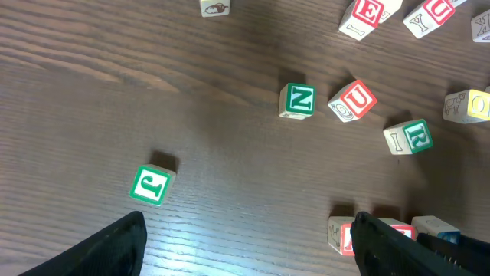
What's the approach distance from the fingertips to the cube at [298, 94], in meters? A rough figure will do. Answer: ~0.17 meters
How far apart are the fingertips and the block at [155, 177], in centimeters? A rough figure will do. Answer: ~15 centimeters
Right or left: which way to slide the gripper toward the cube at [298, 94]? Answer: Right
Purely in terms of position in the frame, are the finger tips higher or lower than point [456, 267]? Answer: Higher
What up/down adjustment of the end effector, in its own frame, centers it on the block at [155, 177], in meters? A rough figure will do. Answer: 0.06 meters down
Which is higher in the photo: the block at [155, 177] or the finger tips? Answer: The block at [155, 177]
